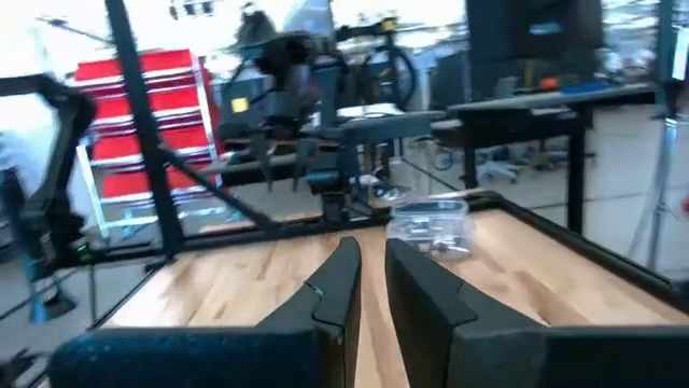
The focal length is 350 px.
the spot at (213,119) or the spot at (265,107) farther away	The spot at (213,119)
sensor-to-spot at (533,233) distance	62.2 cm
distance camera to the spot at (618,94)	115.2 cm
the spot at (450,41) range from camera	307.8 cm
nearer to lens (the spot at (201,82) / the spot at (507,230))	The spot at (507,230)
